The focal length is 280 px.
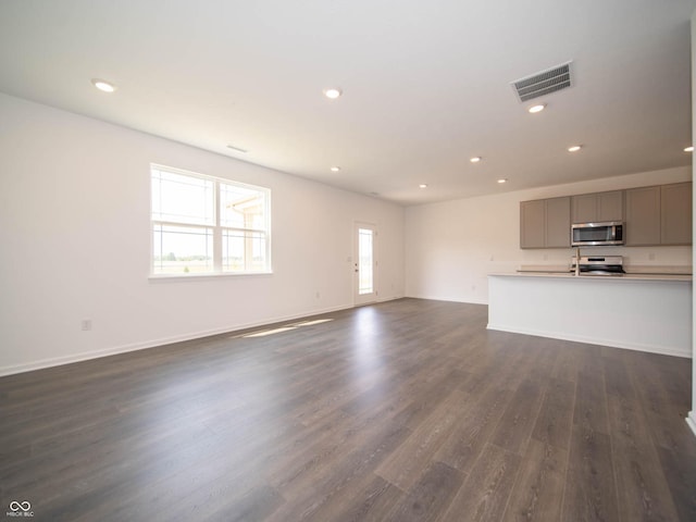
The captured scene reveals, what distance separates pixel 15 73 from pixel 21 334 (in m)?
2.52

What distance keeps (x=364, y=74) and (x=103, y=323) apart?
13.3ft

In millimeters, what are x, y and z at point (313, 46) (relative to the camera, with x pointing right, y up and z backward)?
(-265, 1664, -2176)

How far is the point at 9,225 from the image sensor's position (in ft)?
9.44

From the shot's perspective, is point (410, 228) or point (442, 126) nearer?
point (442, 126)

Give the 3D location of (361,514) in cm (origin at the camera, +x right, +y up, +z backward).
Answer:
(6, -119, -132)

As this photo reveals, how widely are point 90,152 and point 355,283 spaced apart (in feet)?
17.3

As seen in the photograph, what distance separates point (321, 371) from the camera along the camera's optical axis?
118 inches

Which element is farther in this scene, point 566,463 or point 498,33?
point 498,33

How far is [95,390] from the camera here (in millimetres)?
2555

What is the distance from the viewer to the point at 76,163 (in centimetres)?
326

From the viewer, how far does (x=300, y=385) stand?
2664 mm

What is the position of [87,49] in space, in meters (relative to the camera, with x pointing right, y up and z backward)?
(-2.06, 1.67, -2.22)

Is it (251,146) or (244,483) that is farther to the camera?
(251,146)

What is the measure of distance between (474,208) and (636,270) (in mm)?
3408

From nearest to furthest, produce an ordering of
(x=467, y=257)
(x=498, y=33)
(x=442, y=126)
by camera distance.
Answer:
(x=498, y=33)
(x=442, y=126)
(x=467, y=257)

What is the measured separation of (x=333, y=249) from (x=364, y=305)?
1.78 m

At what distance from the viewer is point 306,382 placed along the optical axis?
108 inches

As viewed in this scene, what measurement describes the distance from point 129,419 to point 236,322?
2.60 m

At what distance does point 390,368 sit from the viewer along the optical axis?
3.06 metres

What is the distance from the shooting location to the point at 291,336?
4.28 m

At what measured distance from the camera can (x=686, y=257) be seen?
5.09 m

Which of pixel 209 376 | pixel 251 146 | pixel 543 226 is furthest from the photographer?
pixel 543 226
